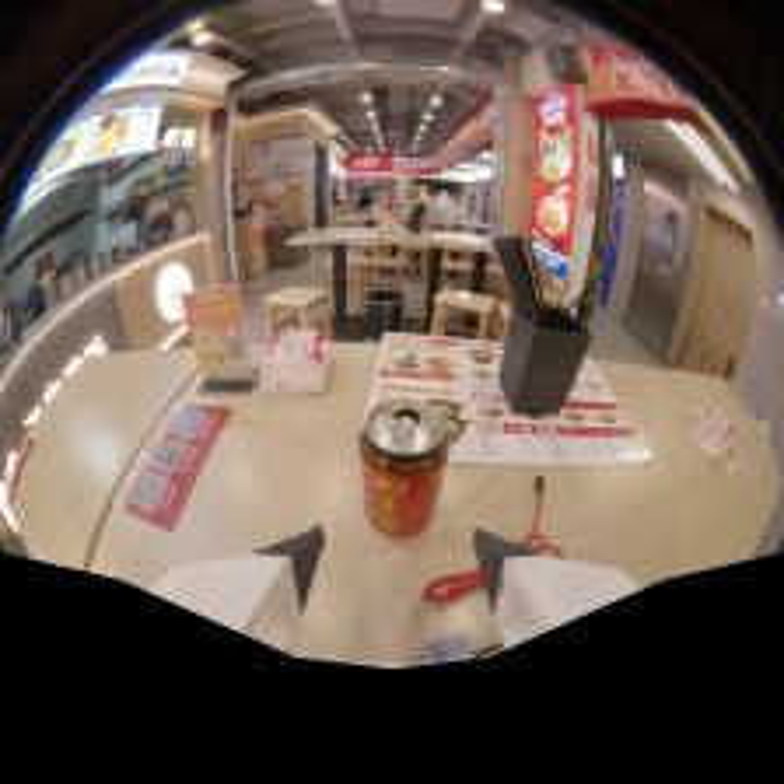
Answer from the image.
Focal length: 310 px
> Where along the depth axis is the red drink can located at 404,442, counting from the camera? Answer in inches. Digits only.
7.5
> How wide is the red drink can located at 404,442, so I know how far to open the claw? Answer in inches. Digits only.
2.0
